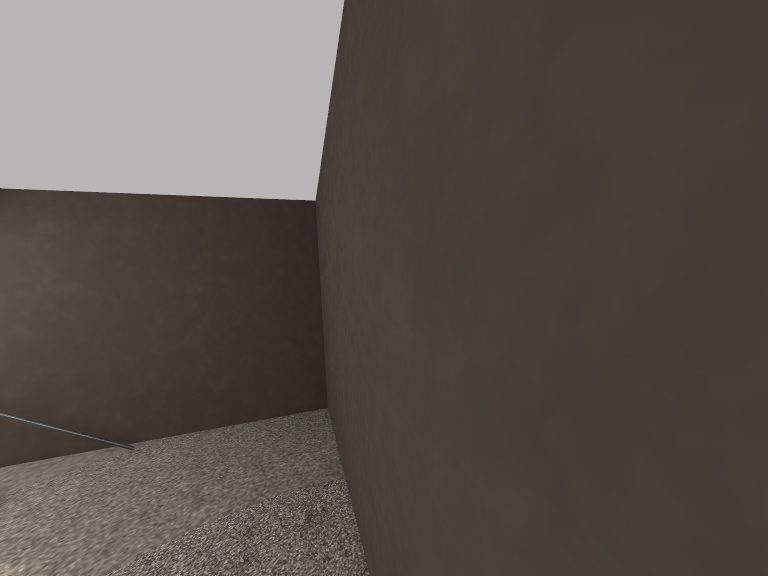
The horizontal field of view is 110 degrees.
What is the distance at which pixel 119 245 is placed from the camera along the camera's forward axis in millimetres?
2831

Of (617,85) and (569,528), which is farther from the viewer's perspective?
(569,528)

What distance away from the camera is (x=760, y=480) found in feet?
0.508

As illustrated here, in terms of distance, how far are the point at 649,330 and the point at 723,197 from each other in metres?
0.094

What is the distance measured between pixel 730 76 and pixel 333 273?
6.477 feet

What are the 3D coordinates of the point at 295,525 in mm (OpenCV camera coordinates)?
(-532, 1427, 1634)

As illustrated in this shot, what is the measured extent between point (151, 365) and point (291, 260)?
1.810 m

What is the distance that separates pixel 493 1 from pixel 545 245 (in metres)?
0.312

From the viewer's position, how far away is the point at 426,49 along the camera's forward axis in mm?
497

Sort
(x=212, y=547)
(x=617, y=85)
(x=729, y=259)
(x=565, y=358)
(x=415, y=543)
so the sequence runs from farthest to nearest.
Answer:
(x=212, y=547) > (x=415, y=543) > (x=565, y=358) > (x=617, y=85) > (x=729, y=259)

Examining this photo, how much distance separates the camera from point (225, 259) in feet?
10.212

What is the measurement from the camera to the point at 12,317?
256.7 cm

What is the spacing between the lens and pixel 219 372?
3.043 metres

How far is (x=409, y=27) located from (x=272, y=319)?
3.137 meters

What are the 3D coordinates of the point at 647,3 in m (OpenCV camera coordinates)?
(0.185, -0.200, 0.191)

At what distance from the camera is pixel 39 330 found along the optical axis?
8.591ft

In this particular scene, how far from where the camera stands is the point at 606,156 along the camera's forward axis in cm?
22.2

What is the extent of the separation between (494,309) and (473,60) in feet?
1.122

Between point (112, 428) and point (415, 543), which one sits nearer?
point (415, 543)

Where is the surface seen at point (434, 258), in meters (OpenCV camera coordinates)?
(0.095, -0.056, 0.512)

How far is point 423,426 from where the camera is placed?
1.979ft

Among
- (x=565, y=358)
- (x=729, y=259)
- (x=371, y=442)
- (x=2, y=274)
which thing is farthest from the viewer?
(x=2, y=274)

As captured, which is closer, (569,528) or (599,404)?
(599,404)
